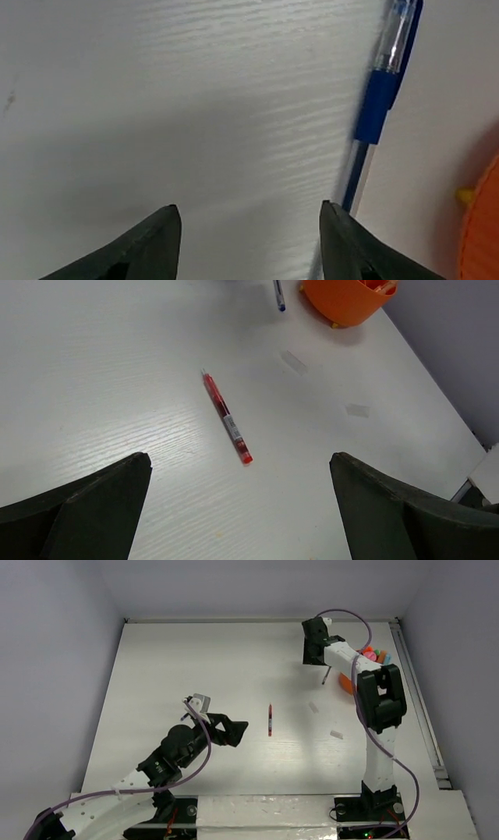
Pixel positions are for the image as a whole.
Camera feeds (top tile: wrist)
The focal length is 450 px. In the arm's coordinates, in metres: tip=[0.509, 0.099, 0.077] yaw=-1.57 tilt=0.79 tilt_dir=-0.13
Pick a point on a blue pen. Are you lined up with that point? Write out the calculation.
Blue pen: at (374, 95)
Where the gripper would land, going straight down: (239, 191)
Offset right in the picture ~ 0.057 m
Offset up in the picture ~ 0.040 m
Picture right, in the arm's axes = (cos(yaw), sin(yaw)) = (cos(-1.57), sin(-1.57)) = (0.001, -1.000)
Picture up, in the arm's axes = (-sin(yaw), cos(yaw)) = (1.000, 0.001)
Move = offset right * picture right + offset up * picture up = 0.057 * (0.001, -1.000) + 0.040 * (1.000, 0.001) = (0.040, -0.057) m
Target = tip + move = (0.509, 0.099) + (0.040, -0.057) = (0.549, 0.042) m
Distance to move = sqrt(0.040**2 + (-0.057)**2) = 0.070 m
Lined up (within 0.02 m)? 0.070 >= 0.02, so no
